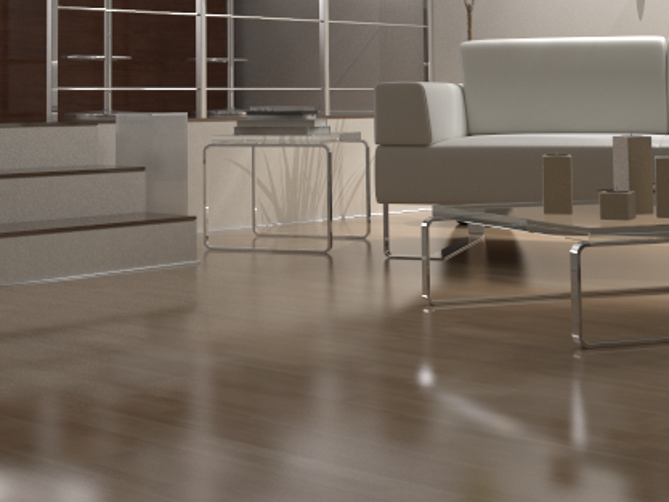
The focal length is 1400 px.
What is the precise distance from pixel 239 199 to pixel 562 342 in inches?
111

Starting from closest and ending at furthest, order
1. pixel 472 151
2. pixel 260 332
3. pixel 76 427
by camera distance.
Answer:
pixel 76 427, pixel 260 332, pixel 472 151

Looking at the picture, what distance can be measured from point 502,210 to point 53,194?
161 cm

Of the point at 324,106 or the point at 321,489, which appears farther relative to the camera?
the point at 324,106

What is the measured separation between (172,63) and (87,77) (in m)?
0.57

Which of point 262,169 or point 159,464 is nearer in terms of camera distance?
point 159,464

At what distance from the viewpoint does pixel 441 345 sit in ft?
10.2

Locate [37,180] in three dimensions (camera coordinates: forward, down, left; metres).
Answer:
(4.40, -0.22, 0.93)

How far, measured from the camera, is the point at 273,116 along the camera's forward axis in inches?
197

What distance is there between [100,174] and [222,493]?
2.75 metres

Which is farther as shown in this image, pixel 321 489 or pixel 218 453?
pixel 218 453

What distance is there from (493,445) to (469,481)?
0.22m

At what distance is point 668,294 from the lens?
12.8 feet

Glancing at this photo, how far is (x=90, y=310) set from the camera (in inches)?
141

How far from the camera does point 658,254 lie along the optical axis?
4.88 meters

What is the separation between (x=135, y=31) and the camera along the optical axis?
22.9 feet

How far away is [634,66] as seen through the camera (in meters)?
4.97

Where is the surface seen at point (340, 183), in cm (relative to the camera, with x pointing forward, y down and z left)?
(628, -30, -3)

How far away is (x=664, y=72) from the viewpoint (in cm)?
494

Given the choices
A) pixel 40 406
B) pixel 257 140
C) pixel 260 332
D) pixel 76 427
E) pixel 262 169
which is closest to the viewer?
pixel 76 427

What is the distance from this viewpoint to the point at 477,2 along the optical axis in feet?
21.5

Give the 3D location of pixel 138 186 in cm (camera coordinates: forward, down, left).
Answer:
(472, -21, 66)

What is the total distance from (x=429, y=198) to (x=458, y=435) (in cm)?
229
